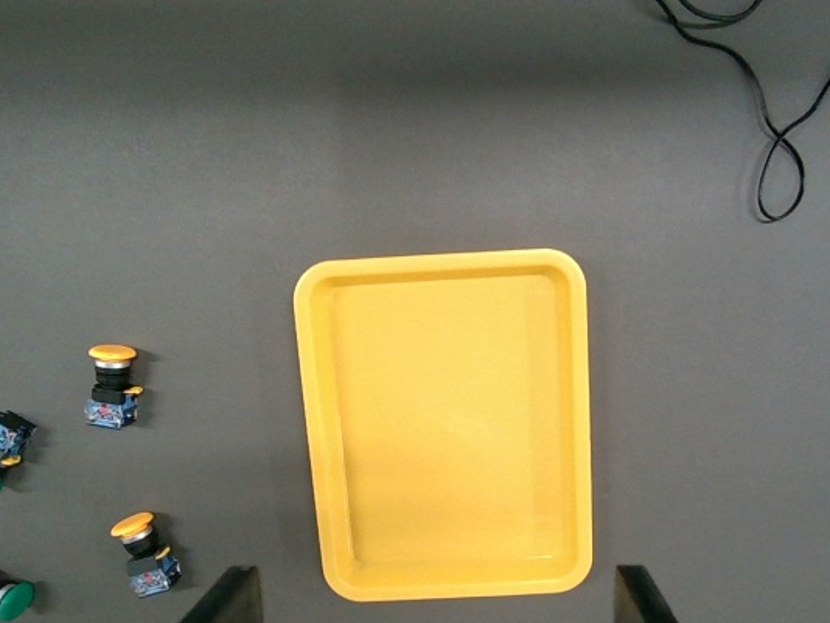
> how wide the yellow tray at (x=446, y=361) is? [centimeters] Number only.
26.7
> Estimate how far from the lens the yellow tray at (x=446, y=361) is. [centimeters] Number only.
58.3
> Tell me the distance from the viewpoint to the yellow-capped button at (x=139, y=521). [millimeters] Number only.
606
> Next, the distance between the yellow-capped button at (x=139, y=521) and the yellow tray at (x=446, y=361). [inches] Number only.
13.9
